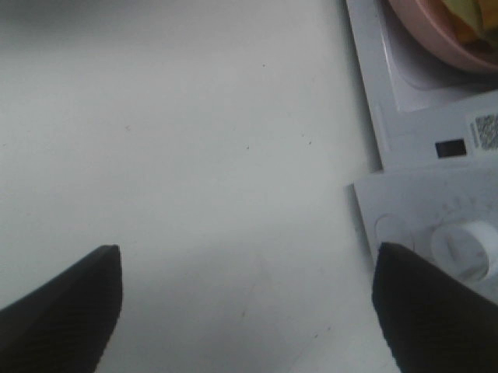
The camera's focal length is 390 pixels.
**To retreat from the white dial knob @ (467, 249), should a gripper at the image's centre head left or right in the picture?**
left

**Which side should I shove the white dial knob @ (467, 249) from, right or left, so it slides out of the frame across the closer side edge?**
left

**Does the right side of the frame lie nearer to the sandwich @ (471, 15) than the left side does?**
yes

**Assuming grippers parked at each side edge of the image and the closer one picks things up, will the left gripper pick up the sandwich @ (471, 15)?**
no

